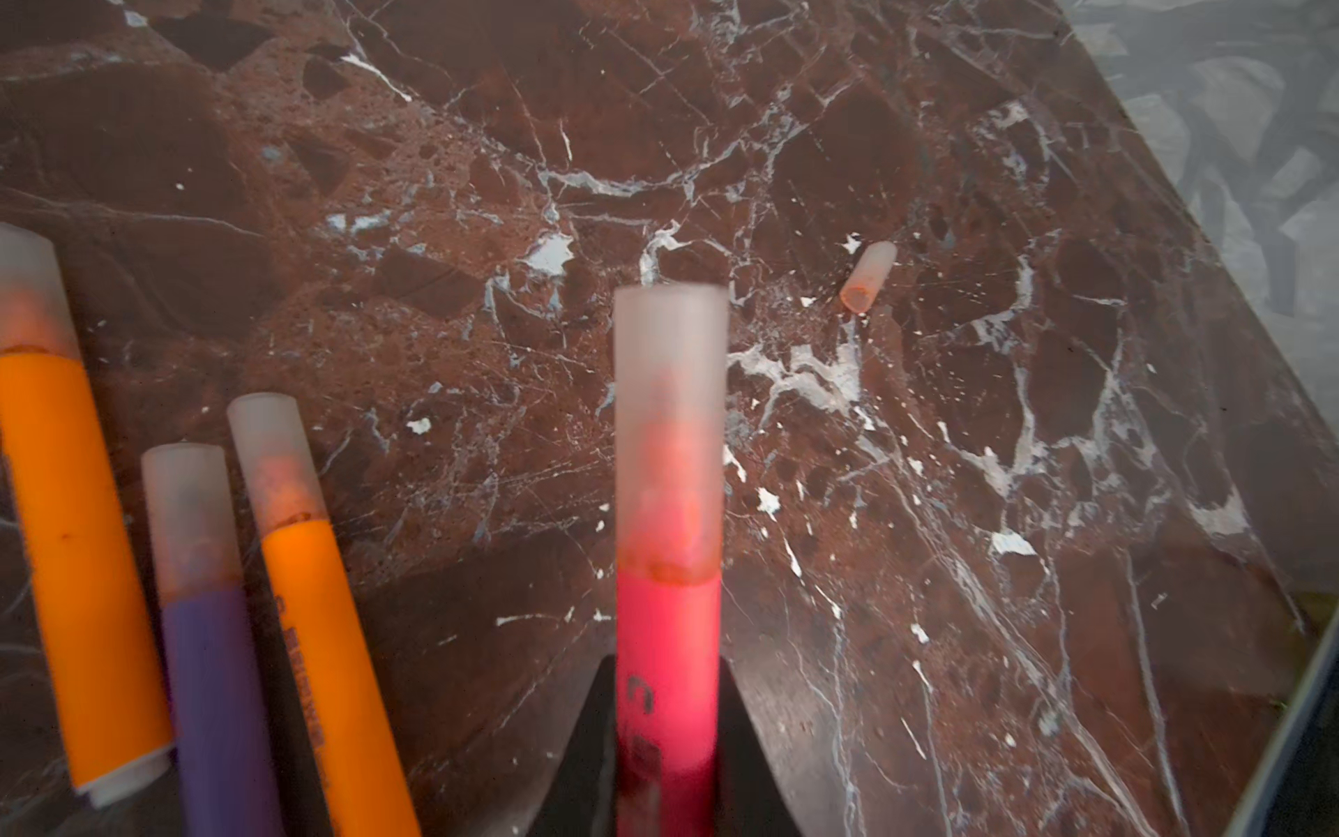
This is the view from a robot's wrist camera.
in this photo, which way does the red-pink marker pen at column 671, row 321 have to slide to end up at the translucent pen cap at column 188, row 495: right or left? left
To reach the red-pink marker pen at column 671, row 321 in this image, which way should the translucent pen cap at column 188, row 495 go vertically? up
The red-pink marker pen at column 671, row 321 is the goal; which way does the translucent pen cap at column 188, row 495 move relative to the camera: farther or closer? closer
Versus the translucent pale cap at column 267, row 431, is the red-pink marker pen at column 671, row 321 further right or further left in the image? right
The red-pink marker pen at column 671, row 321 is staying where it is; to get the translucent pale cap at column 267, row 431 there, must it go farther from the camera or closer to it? closer
